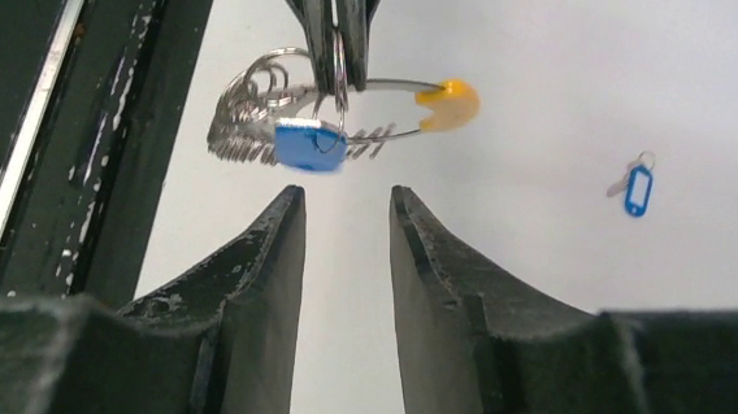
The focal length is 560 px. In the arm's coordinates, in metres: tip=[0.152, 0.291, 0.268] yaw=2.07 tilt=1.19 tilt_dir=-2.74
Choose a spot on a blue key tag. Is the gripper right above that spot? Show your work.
Blue key tag: pixel (312, 146)
Spot straight below the gripper: (258, 259)
Error right in the image ≈ -0.009 m, ignoring height (the point only appears right of the landing spot because of the viewpoint)
Error up in the image ≈ 0.014 m
Image right, in the arm's axes = (cos(yaw), sin(yaw)) = (cos(2.07), sin(2.07)) = (-0.479, 0.878)
Image up, in the arm's axes = (-sin(yaw), cos(yaw)) = (-0.878, -0.479)
Move = error right · image right + error up · image up = -0.009 · (-0.479, 0.878) + 0.014 · (-0.878, -0.479) = (-0.008, -0.015) m
Target = tip + move = (0.152, 0.291) + (-0.008, -0.015) = (0.144, 0.276) m
Length of the move = √((-0.008)² + (-0.015)²) = 0.017 m
Lined up (within 0.02 m)? 0.017 < 0.02, so yes
